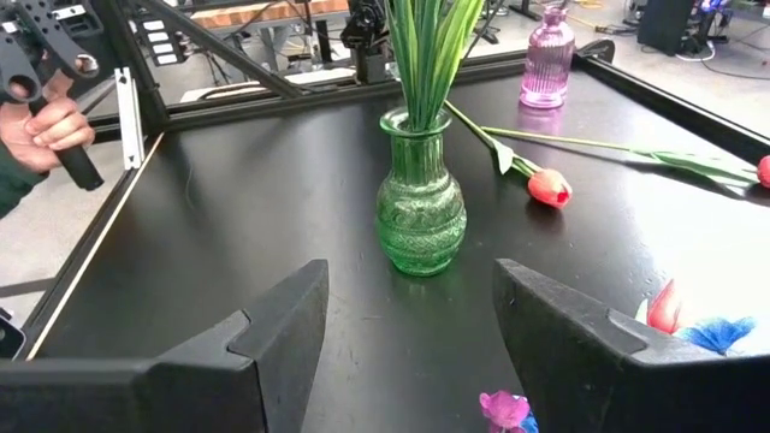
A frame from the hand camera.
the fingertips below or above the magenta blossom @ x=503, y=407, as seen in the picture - above
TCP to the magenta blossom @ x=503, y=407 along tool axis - 6 cm
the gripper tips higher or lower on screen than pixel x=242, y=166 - lower
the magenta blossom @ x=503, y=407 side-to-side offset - 5 cm right
